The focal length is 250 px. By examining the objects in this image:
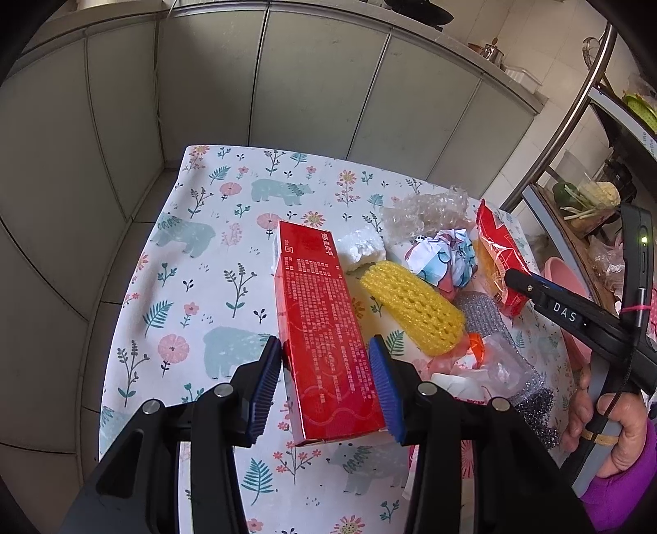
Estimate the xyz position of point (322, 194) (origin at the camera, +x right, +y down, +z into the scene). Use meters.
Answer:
(-0.004, -0.090, 0.260)

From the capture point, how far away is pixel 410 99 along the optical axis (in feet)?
2.36

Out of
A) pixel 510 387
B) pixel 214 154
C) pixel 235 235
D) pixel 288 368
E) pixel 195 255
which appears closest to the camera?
pixel 288 368

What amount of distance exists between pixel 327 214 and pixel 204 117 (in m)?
0.84

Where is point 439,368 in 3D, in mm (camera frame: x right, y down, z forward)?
(81, 63, 160)

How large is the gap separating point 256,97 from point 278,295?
0.87 meters

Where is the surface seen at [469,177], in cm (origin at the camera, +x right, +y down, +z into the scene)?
(69.8, -49.8, 102.8)

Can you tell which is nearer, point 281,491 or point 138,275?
point 281,491

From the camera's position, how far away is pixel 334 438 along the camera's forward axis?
0.276ft

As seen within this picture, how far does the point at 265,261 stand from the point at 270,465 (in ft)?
0.49

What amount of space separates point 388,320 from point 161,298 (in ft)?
0.58

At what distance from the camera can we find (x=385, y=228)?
0.24m

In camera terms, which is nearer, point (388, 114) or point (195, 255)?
point (195, 255)

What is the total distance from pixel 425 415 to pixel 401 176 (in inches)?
12.08

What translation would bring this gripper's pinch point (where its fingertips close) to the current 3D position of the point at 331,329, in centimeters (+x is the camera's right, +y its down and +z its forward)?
(0.3, -1.1, -0.9)

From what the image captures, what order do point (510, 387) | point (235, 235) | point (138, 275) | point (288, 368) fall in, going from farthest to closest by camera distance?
point (235, 235), point (138, 275), point (510, 387), point (288, 368)

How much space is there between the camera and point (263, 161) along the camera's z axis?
25.9 centimetres

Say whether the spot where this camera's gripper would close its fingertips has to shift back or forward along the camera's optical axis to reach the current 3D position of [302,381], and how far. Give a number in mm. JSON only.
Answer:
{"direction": "back", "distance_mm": 34}

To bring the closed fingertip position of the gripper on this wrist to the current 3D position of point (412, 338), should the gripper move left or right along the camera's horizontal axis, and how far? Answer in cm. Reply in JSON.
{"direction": "right", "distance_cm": 6.3}

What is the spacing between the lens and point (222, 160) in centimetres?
24.8

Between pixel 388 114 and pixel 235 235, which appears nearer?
pixel 235 235

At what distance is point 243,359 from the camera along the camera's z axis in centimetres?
15.5

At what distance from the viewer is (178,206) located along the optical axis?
0.664ft

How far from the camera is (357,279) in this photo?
21.1cm

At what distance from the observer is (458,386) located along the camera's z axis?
13.1cm

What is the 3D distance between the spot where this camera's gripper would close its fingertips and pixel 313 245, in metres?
0.07

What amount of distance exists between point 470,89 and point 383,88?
355 millimetres
